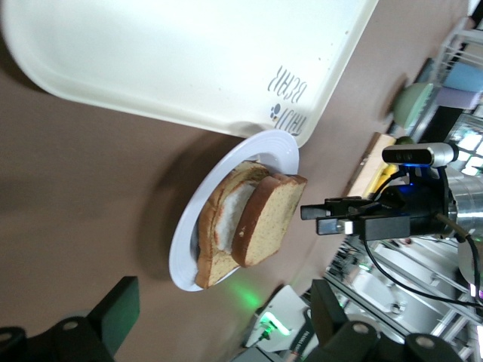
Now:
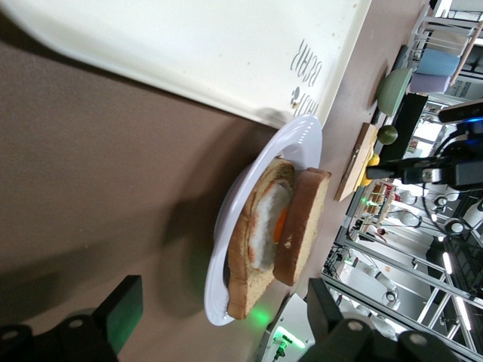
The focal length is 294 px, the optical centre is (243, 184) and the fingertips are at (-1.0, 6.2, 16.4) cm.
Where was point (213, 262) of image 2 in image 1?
[176, 237]
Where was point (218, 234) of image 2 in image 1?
[182, 217]
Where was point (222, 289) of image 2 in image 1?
[189, 261]
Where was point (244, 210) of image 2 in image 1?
[212, 202]
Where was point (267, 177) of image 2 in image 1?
[236, 178]
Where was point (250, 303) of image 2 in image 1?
[214, 277]
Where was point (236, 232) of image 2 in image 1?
[205, 219]
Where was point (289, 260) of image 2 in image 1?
[241, 246]
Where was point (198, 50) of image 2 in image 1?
[169, 83]
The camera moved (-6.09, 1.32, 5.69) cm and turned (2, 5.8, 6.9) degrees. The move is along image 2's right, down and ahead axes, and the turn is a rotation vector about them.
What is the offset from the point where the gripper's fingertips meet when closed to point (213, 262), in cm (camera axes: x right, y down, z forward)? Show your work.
In image 1: (176, 237)
Lens distortion: small
Without the rotation = (176, 237) rotated by (-2, -5.8, -6.9) degrees = (151, 259)
Parallax in x = 151 - 213 = -62 px
Pixels from centre = 151 - 243 = -92 px
Depth = (focal length * move right - pixels from centre * move ahead) / parallax = (294 * (-6.09) - (-92) * 5.69) / (-62) = (-1790.46 - (-523.48)) / (-62) = -1266.98 / (-62) = 20.4 cm
Right of the camera = (x - centre x) * depth / focal length = (213 - 243) * 20.4 / 294 = -2.1 cm
Down from the camera = (y - centre y) * depth / focal length = (262 - 184) * 20.4 / 294 = 5.4 cm
From the fingertips = (right, down, depth) - fingertips = (-2.1, 5.4, 20.4) - (-1.0, 6.2, 16.4) = (-1.1, -0.8, 4.0) cm
Would the fingertips close on that exact spot? no
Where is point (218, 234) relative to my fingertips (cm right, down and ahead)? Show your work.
In image 1: (182, 217)
Lens distortion: small
Without the rotation = (182, 217) rotated by (-2, -5.8, -6.9) degrees = (155, 238)
Parallax in x = 155 - 218 = -63 px
Pixels from centre = 155 - 243 = -88 px
Depth = (focal length * move right - pixels from centre * move ahead) / parallax = (294 * (-6.09) - (-88) * 5.69) / (-63) = (-1790.46 - (-500.72)) / (-63) = -1289.74 / (-63) = 20.5 cm
Right of the camera = (x - centre x) * depth / focal length = (218 - 243) * 20.5 / 294 = -1.7 cm
Down from the camera = (y - centre y) * depth / focal length = (234 - 184) * 20.5 / 294 = 3.5 cm
From the fingertips = (right, down, depth) - fingertips = (-1.7, 3.5, 20.5) - (-1.0, 6.2, 16.4) = (-0.7, -2.7, 4.1) cm
Would the fingertips close on that exact spot? no
